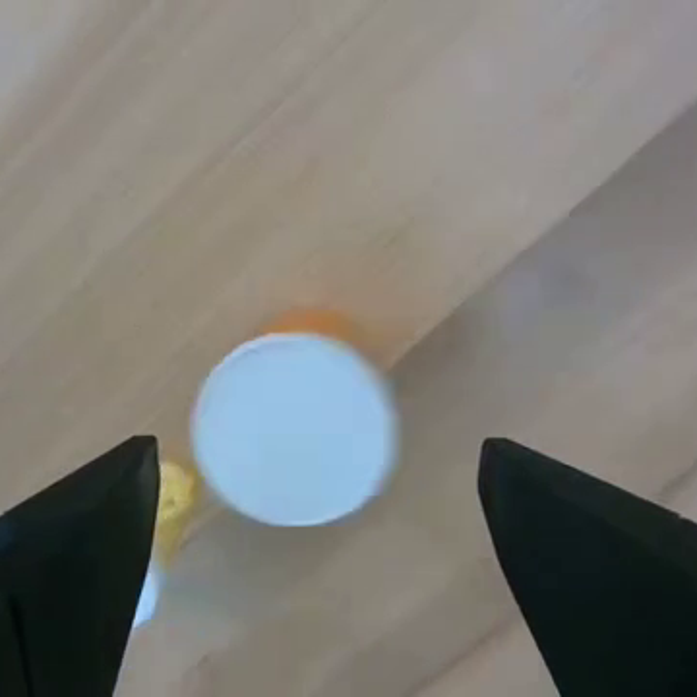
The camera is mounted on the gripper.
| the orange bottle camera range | 14.3 cm |
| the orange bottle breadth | 4.7 cm |
